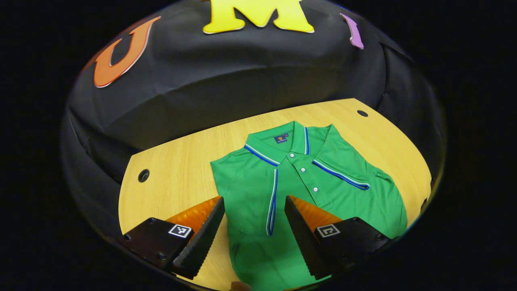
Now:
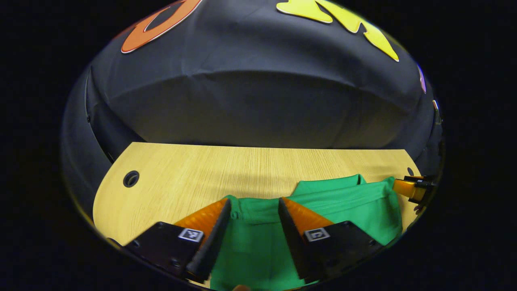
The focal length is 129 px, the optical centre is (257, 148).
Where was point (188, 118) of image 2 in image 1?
[170, 120]
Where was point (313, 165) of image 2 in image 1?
[259, 124]
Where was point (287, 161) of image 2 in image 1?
[241, 127]
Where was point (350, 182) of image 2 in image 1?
[286, 127]
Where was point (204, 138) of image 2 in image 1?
[185, 130]
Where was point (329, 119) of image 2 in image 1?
[260, 93]
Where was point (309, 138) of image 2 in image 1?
[252, 108]
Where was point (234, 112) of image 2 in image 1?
[198, 107]
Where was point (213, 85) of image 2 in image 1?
[180, 95]
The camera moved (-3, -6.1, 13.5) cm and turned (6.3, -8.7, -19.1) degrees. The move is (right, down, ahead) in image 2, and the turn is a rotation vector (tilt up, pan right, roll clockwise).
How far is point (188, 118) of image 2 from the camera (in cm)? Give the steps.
Match in image 1: (170, 120)
Lens distortion: too large to triangulate
Depth by eye ≈ 23.6 cm
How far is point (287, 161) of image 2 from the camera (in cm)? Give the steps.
Match in image 1: (241, 127)
Lens distortion: small
Without the rotation = (241, 127) rotated by (-6.3, 8.7, 19.1) degrees = (266, 140)
Shift in x = 266 - 287 = -21 px
Pixels from centre = 266 - 257 = 9 px
Depth = (focal length · move right - pixels from centre · move ahead) / shift = (129 · (-3) - 9 · 13.5) / (-21) = (-387 - 121.5) / (-21) = -508.5 / (-21) = 24.2 cm
